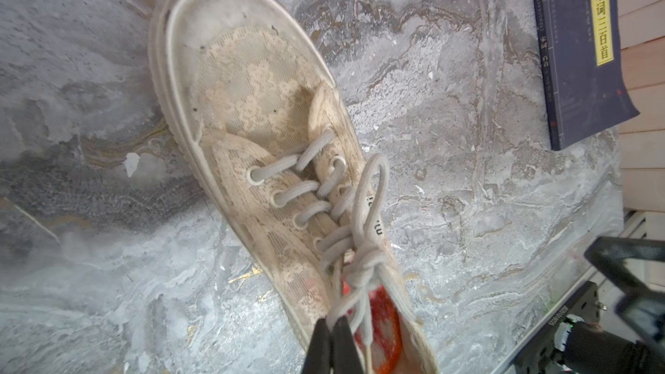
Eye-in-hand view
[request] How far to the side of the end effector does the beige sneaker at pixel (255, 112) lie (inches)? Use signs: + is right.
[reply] -1.6
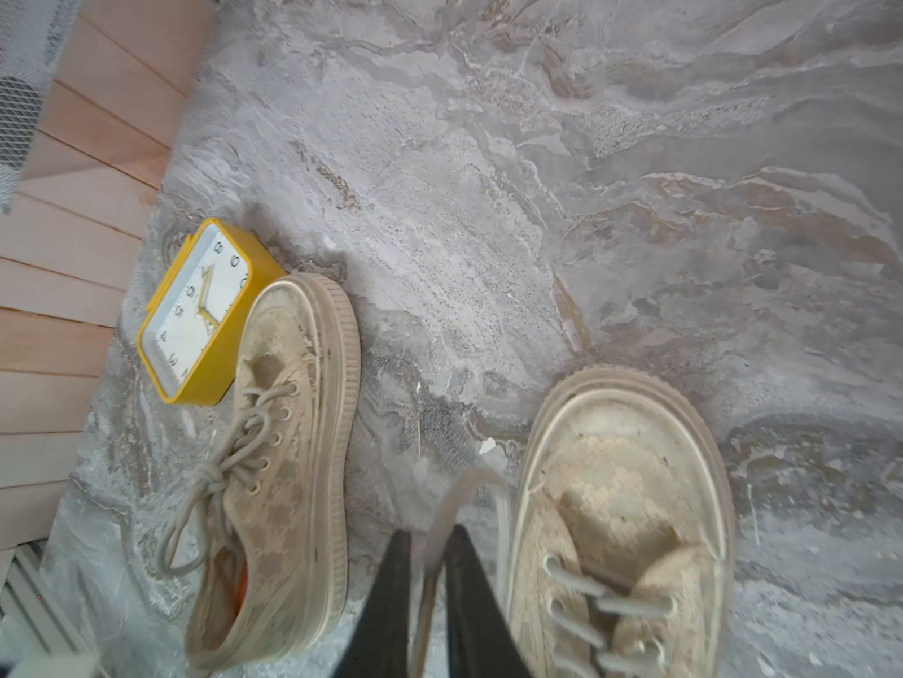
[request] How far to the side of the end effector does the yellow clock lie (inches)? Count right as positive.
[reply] -7.5
